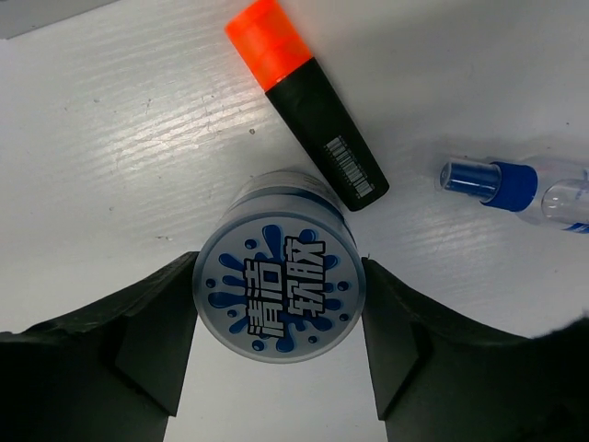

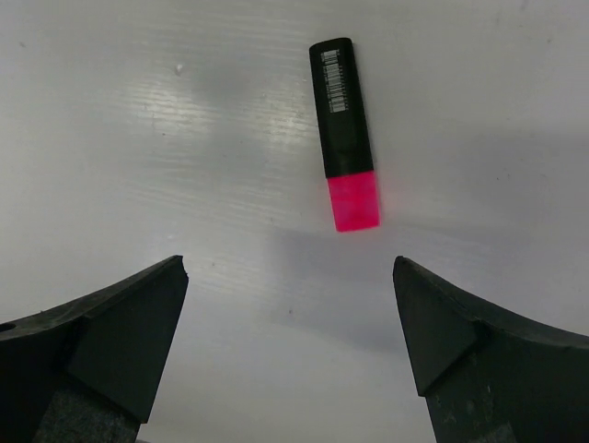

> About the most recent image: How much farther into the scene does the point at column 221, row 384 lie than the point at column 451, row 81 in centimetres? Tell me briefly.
6.2 cm behind.
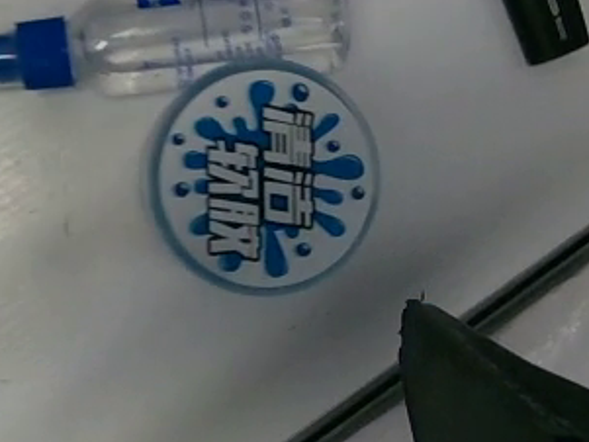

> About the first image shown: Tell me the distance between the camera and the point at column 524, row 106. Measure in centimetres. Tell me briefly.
17.7 cm from the camera.
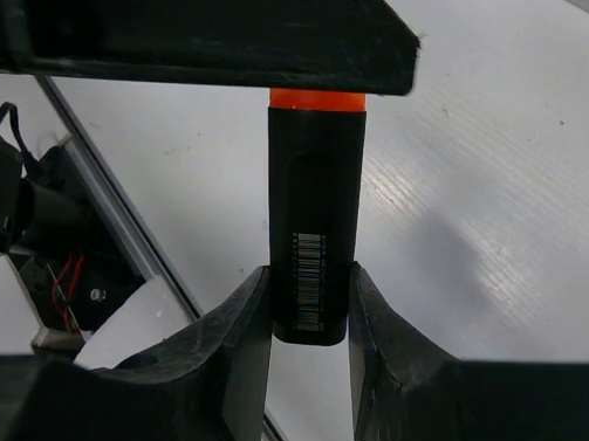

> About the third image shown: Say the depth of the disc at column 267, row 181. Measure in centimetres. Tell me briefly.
Roughly 20.5 cm from the viewpoint.
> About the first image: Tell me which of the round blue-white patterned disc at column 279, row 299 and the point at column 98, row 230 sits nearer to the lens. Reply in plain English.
The round blue-white patterned disc at column 279, row 299, I think.
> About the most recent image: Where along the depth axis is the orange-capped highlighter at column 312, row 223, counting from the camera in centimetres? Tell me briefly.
The depth is 13.3 cm.
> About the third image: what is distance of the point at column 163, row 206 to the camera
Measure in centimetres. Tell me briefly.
Somewhere near 19.9 cm.
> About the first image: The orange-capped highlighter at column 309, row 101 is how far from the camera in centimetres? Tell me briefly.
About 16.4 cm.
